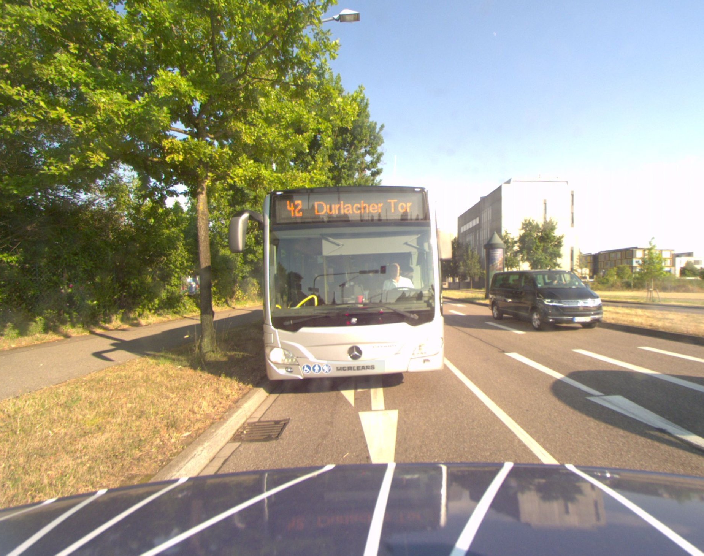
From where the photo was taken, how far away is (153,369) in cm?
689

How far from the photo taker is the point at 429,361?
467cm

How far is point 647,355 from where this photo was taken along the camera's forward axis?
22.0 feet

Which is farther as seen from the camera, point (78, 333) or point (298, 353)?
point (78, 333)

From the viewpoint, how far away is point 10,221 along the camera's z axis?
28.7 ft

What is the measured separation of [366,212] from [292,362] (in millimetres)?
2236

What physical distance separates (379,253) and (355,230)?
0.45m

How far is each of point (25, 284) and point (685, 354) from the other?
49.8ft

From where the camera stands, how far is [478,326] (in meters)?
12.3

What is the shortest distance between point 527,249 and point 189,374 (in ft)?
151

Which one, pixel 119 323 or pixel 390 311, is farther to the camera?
pixel 119 323

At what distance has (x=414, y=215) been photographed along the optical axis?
480cm

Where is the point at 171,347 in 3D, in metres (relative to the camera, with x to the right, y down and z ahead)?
(-4.39, 1.75, 9.23)

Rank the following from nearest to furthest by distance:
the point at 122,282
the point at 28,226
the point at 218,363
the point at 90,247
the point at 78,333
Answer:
the point at 218,363, the point at 28,226, the point at 78,333, the point at 90,247, the point at 122,282

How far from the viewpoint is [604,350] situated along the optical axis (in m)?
7.32

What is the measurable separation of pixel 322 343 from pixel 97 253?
10.2 m

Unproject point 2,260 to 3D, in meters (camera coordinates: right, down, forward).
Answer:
(-8.17, -0.40, 9.37)

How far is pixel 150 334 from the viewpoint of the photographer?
11394 millimetres

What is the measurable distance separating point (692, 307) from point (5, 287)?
3267 cm

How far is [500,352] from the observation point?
766 centimetres

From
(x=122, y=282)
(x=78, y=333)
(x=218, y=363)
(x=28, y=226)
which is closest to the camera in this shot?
(x=218, y=363)

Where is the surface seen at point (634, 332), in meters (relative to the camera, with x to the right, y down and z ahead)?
(8.06, 1.53, 8.83)

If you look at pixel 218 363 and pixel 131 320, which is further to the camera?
pixel 131 320
